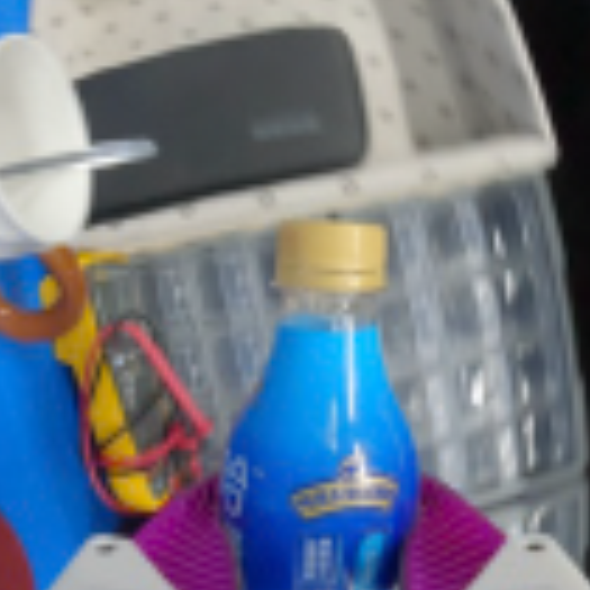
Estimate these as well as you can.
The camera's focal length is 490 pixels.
How far off is the white basket located at x=435, y=19 from the blue plastic bottle located at x=323, y=491? A rough figure will do.
approx. 39 cm
What's the camera's distance to the blue plastic bottle located at x=323, y=491? A rough figure will do.
approx. 10 cm
depth of the white basket located at x=435, y=19
A rough figure will do.
approx. 35 cm
How far from the camera would you say the spot at pixel x=356, y=491 is? A rough figure will do.
approx. 10 cm
The spot at pixel x=98, y=120 or the spot at pixel x=401, y=8, which one's closer?
the spot at pixel x=98, y=120
Measure how far the spot at pixel x=401, y=8 and the spot at pixel x=98, y=120 are from each other. A rough figure will do.
approx. 26 cm
Not the pixel distance, the real one: how far is the spot at pixel x=233, y=323 from the spot at pixel x=356, y=491? A rough figure will do.
approx. 30 cm
The spot at pixel x=469, y=30 — depth? A rough figure will do.
approx. 32 cm
